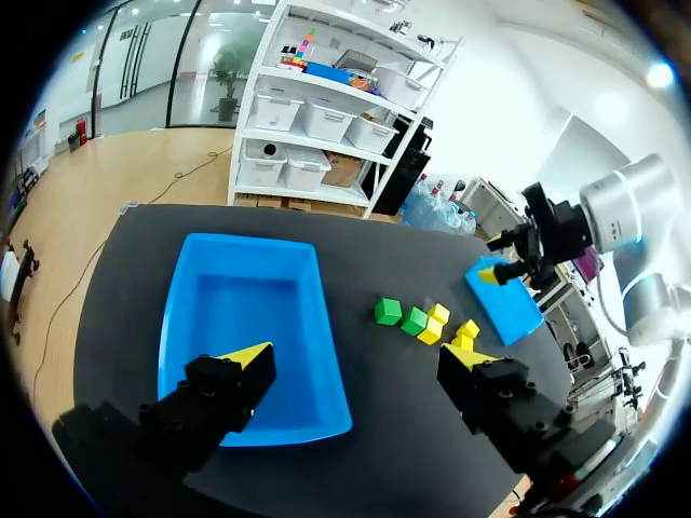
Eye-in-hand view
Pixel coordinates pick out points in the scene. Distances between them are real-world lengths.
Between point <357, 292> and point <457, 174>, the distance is 261.7 centimeters.
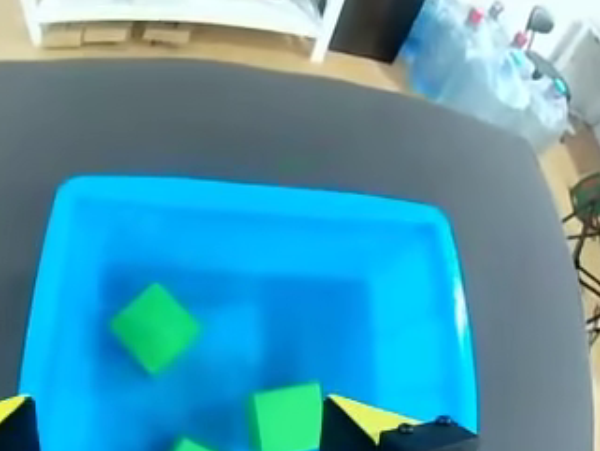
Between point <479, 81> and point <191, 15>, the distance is 98.8 centimeters.
